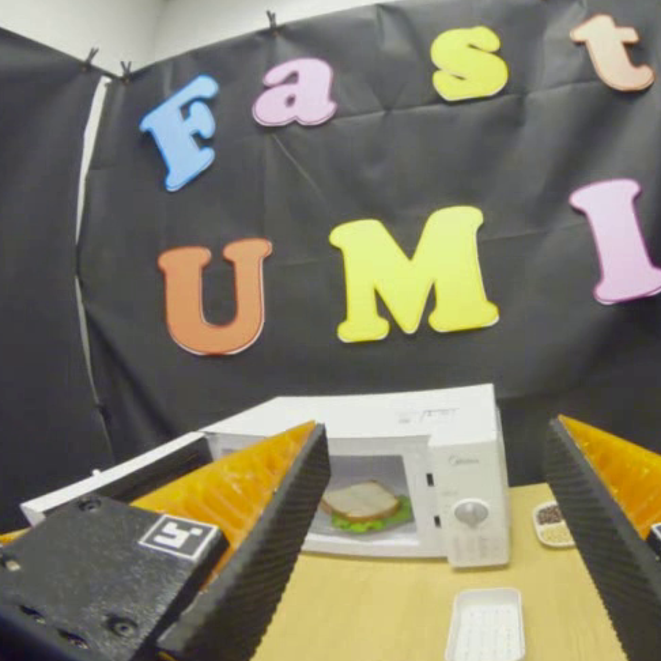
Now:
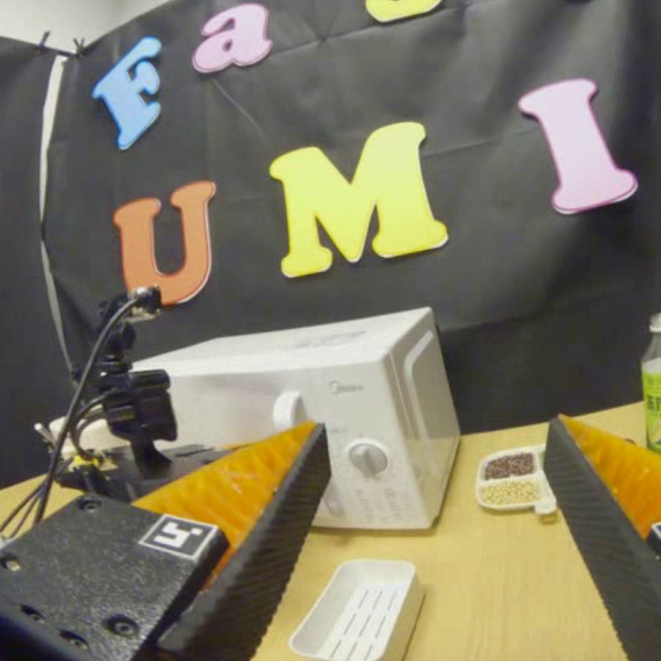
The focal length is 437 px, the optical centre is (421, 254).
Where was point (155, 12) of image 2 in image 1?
[212, 49]
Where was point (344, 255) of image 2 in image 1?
[401, 326]
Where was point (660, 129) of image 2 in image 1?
out of view
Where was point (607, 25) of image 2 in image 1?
[653, 123]
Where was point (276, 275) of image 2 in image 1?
[332, 339]
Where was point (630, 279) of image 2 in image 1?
[652, 359]
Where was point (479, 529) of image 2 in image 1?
[540, 562]
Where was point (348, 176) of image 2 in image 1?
[408, 252]
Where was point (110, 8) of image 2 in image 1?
[151, 28]
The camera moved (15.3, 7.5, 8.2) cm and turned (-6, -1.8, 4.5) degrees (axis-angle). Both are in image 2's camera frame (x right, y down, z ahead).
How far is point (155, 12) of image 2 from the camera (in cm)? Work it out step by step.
Match in image 1: (212, 49)
Lens distortion: too large to triangulate
Depth ~ 100.5 cm
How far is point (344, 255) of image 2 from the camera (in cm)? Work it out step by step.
Match in image 1: (401, 326)
Lens distortion: too large to triangulate
Depth ~ 88.4 cm
